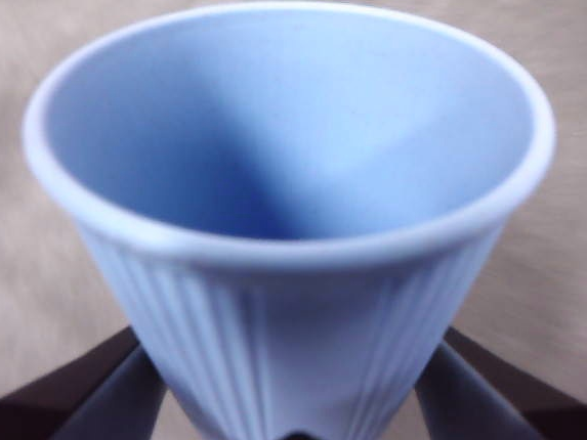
### Tell me if pixel 35,328 is nearer to the camera than 30 cm.
yes

### does pixel 97,238 exceed 4 cm in distance from the camera
yes

### Straight-line distance, pixel 330,72 to pixel 395,222?
3.9 cm

### Is pixel 66,427 in front of pixel 330,72, as seen from the camera?
yes

### Answer this for the image: pixel 395,222 closer to the camera than pixel 299,253?
no

### Give me the range from the camera to pixel 90,27.
36.7 cm

